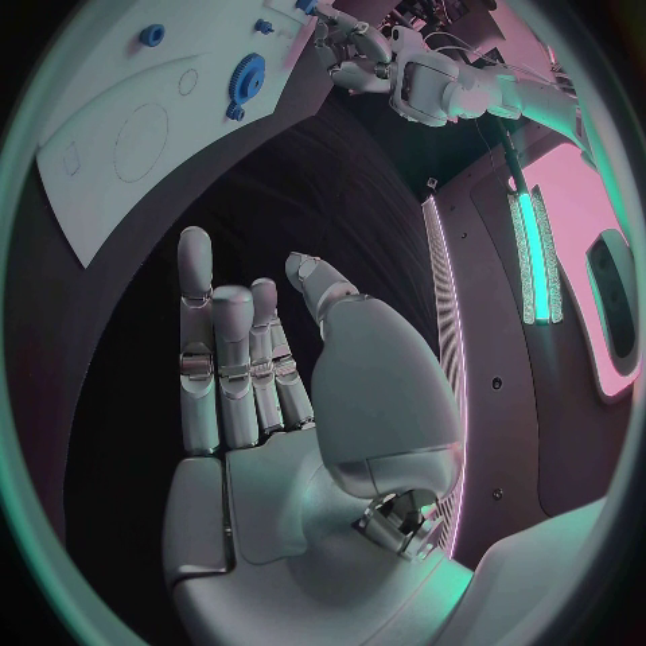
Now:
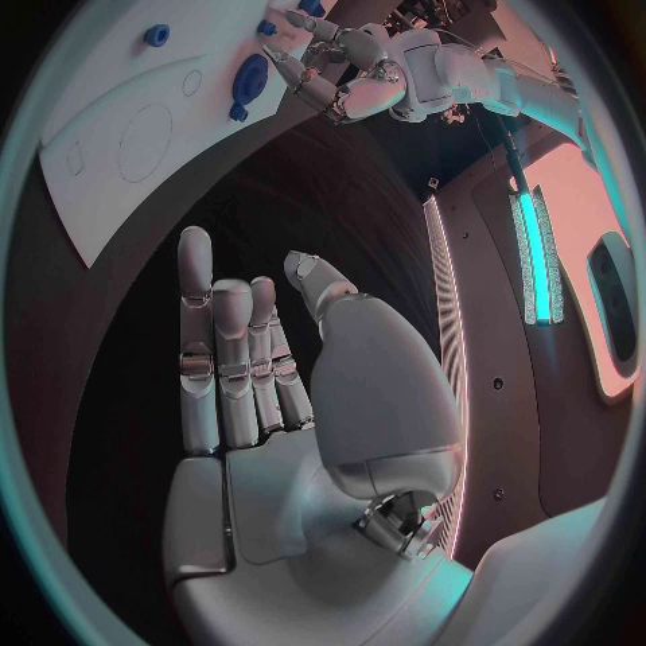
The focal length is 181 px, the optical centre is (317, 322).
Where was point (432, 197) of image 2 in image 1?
[431, 197]
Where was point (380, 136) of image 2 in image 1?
[378, 136]
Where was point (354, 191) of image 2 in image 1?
[353, 191]
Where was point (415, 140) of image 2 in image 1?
[413, 140]
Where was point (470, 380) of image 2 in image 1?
[468, 379]
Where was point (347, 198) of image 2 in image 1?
[346, 198]
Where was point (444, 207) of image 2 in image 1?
[443, 208]
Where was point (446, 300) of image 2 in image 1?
[444, 300]
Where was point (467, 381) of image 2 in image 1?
[466, 381]
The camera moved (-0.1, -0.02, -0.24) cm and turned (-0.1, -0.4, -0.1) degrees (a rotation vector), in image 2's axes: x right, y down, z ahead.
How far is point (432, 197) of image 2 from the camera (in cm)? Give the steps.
Match in image 1: (431, 197)
Lens distortion: too large to triangulate
Depth by eye ≈ 235.5 cm
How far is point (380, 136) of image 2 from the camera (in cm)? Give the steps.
Match in image 1: (378, 136)
Lens distortion: too large to triangulate
Depth by eye ≈ 193.0 cm
